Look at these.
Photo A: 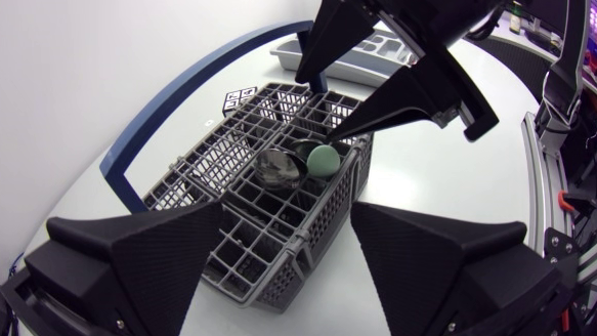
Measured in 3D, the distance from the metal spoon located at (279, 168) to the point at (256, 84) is 16.8 in.
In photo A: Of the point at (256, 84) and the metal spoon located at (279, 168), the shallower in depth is the metal spoon located at (279, 168).
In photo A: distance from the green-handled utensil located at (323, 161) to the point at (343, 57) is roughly 17.2 in
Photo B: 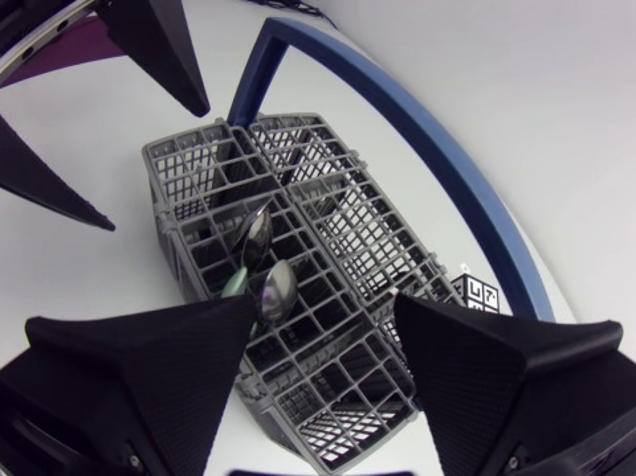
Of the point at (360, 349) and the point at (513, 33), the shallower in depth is the point at (360, 349).
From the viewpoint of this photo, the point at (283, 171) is 7.6 in away.
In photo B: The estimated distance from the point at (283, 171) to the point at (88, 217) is 5.1 in.
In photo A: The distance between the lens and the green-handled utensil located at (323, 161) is 6.4 in.
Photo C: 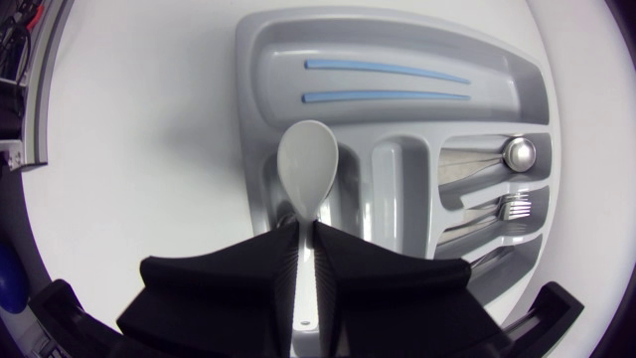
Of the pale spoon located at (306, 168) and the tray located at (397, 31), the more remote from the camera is the tray.
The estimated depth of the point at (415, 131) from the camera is 5.2 in.
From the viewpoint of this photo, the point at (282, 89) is 6.2 in away.
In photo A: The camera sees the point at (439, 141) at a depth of 13.0 in.
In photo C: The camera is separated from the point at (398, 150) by 6.3 in.
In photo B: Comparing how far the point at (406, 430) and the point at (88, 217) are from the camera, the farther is the point at (406, 430).
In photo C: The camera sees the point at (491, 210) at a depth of 7.9 in.
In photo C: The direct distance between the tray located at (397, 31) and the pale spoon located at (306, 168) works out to 5.0 in.
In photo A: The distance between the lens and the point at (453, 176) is 11.3 in.
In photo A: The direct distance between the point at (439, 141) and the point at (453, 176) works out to 2.8 in.
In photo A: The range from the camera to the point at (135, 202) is 4.1 in.
